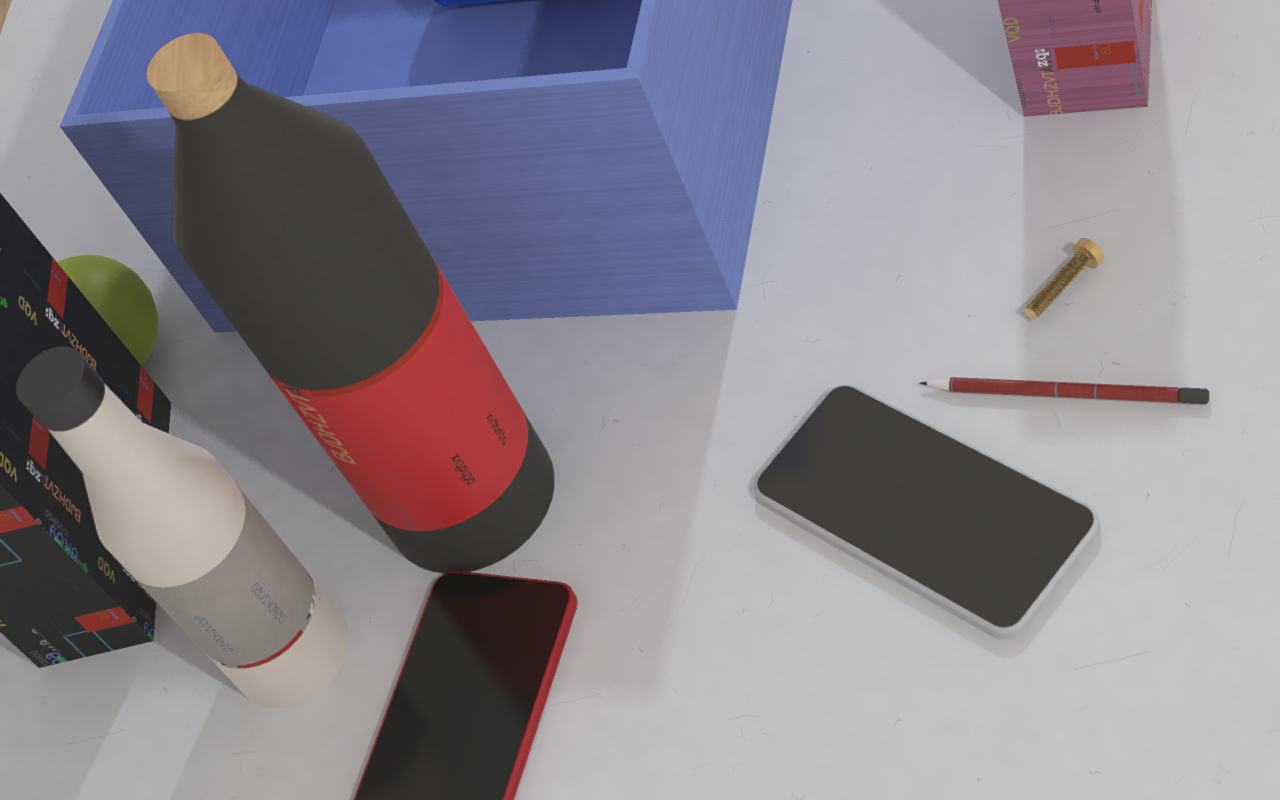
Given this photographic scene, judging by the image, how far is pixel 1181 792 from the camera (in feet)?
2.797

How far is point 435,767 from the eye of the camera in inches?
37.52

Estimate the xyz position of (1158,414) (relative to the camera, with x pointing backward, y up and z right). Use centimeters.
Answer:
(-95.7, -0.7, 23.4)

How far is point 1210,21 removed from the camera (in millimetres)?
1083

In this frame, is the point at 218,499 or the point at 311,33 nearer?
the point at 218,499

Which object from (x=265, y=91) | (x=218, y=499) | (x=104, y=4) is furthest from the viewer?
(x=104, y=4)

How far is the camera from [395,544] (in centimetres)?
102.8

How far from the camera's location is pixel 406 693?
98.1 centimetres

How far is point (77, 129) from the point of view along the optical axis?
103.5 cm

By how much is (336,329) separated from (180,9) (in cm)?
33.5

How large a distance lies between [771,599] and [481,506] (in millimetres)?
142

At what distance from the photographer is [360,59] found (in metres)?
1.258

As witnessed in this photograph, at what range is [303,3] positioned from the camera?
125.8cm

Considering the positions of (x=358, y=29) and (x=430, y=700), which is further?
(x=358, y=29)

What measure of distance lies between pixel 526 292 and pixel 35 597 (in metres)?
0.284

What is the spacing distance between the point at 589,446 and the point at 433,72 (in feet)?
0.985

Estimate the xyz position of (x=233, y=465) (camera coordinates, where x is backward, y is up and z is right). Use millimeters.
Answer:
(-1105, -34, -212)

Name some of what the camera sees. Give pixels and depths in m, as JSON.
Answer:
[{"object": "bolt", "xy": [1066, 275], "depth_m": 1.004}, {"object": "phone", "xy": [928, 510], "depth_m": 0.954}]
